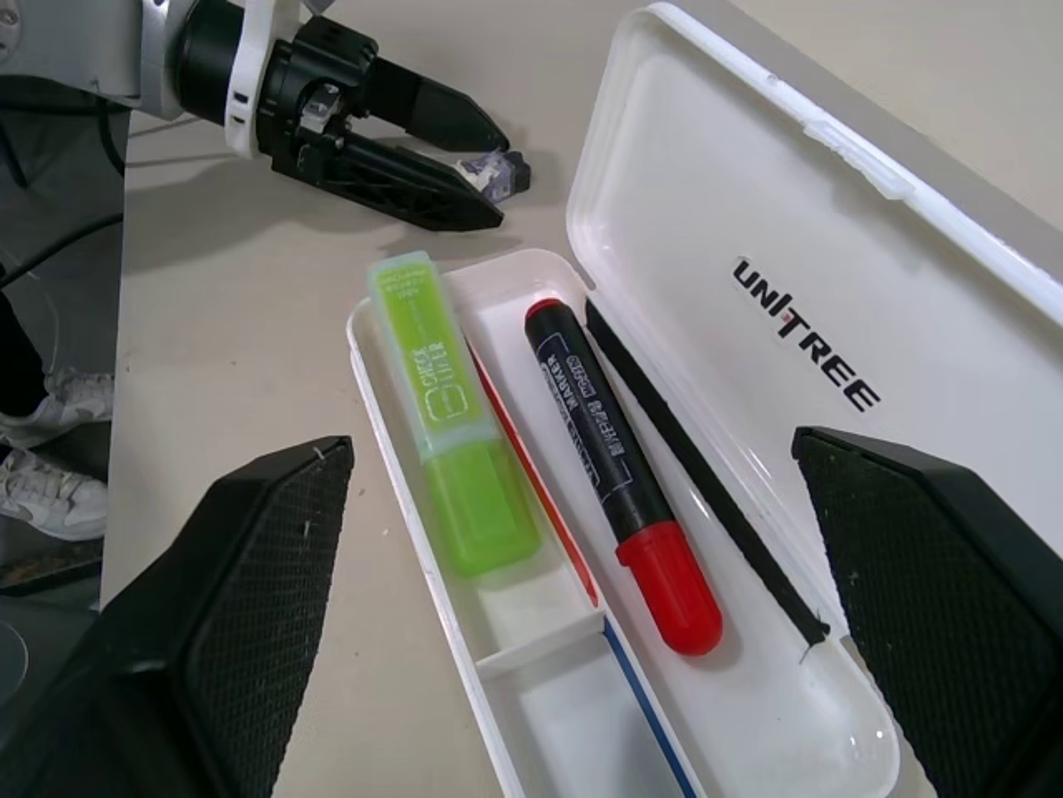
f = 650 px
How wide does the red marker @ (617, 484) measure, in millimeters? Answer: Approximately 18 millimeters.
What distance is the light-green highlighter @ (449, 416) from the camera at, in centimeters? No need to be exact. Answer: I'd say 20 centimeters.
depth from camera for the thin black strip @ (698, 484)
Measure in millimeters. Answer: 203 millimeters.
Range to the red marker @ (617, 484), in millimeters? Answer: It's roughly 192 millimeters from the lens.
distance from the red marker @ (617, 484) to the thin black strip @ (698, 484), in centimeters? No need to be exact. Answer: That's roughly 3 centimeters.
